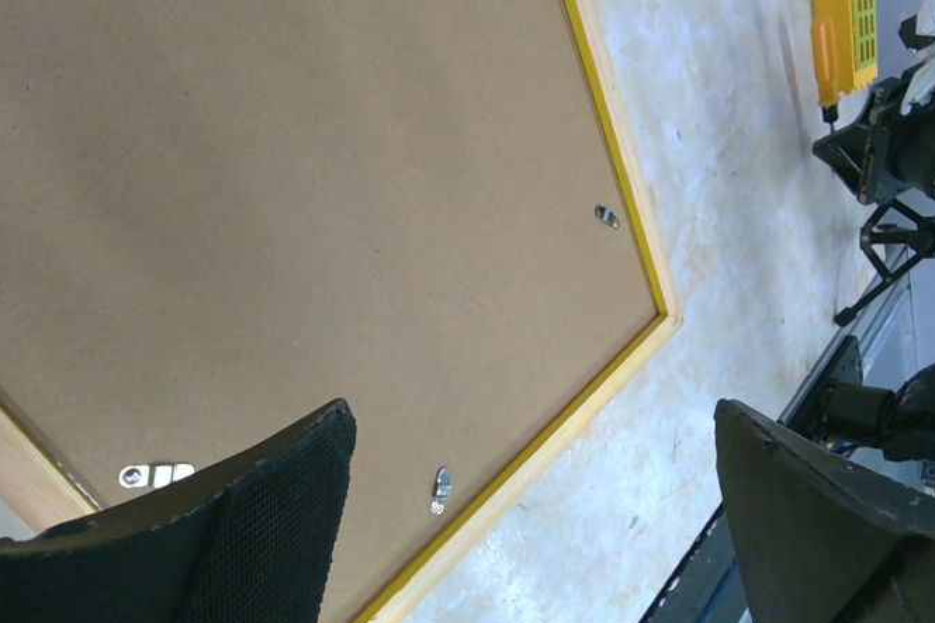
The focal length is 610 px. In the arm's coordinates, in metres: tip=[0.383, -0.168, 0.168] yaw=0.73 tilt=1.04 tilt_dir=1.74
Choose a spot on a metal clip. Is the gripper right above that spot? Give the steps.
Metal clip: at (445, 471)
Where the gripper would land: (308, 371)
Gap right in the image: about 0.072 m
Gap up in the image: about -0.056 m
Image right, in the arm's axes = (cos(yaw), sin(yaw)) = (cos(0.73), sin(0.73)) = (0.745, 0.667)
Image up, in the arm's axes = (-sin(yaw), cos(yaw)) = (-0.667, 0.745)
Move = gap right * image right + gap up * image up = 0.072 * (0.745, 0.667) + (-0.056) * (-0.667, 0.745) = (0.091, 0.006) m
Goal = tip + move = (0.383, -0.168) + (0.091, 0.006) = (0.474, -0.162) m
Distance to move = sqrt(0.091^2 + 0.006^2) = 0.091 m
Lined up (within 0.02 m)? 0.091 >= 0.02, so no
